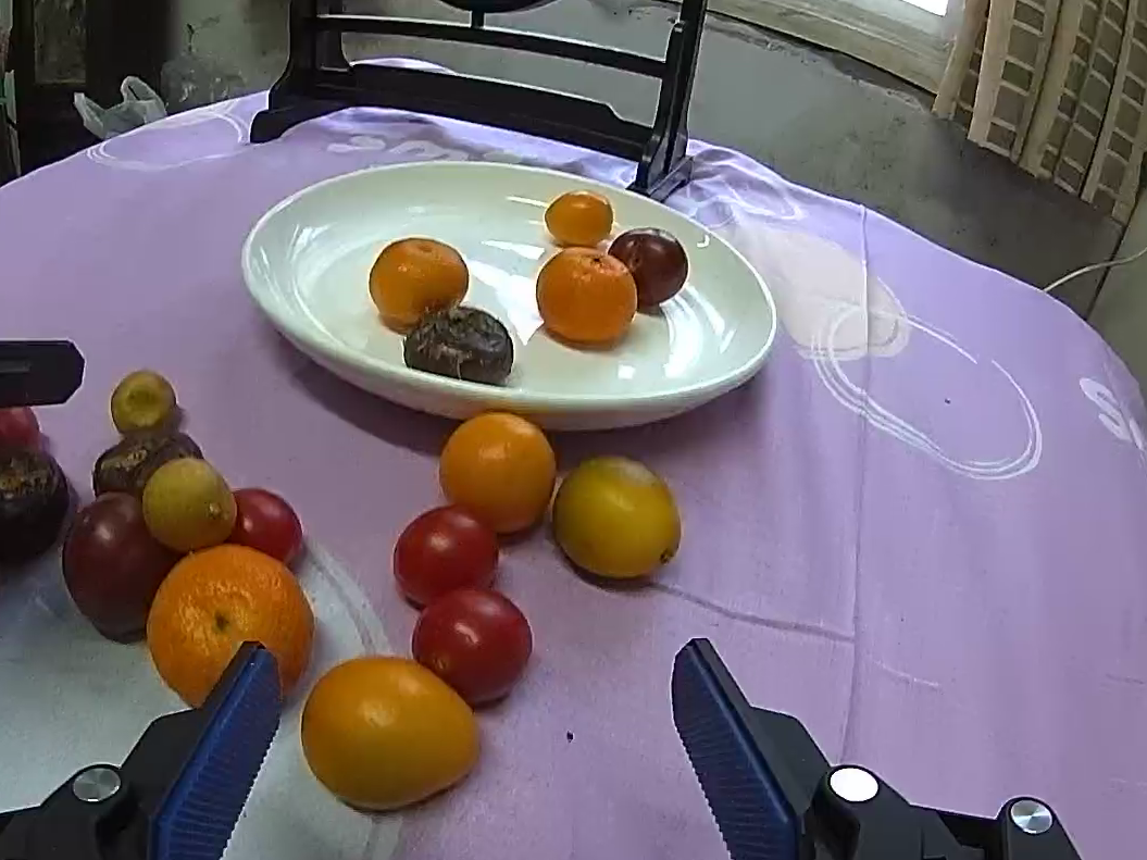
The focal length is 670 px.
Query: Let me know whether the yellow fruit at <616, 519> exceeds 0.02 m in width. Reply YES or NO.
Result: YES
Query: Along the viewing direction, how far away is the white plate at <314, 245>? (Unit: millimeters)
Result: It's about 331 mm away.
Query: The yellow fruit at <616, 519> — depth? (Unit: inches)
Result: Maybe 7.7 in.
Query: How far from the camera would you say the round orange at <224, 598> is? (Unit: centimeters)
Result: It's roughly 15.3 cm from the lens.
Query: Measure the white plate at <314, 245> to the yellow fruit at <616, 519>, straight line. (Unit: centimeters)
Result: That's roughly 22.9 cm.
